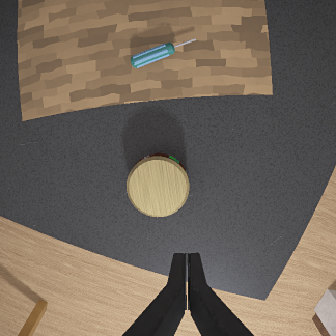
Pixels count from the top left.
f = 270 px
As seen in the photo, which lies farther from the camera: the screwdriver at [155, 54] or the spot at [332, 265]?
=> spot at [332, 265]
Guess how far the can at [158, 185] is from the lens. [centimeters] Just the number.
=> 35.9
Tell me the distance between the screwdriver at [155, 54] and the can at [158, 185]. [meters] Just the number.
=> 0.174
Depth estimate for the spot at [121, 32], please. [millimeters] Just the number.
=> 352
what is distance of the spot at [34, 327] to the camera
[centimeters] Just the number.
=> 119.5
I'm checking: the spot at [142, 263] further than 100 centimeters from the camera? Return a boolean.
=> false
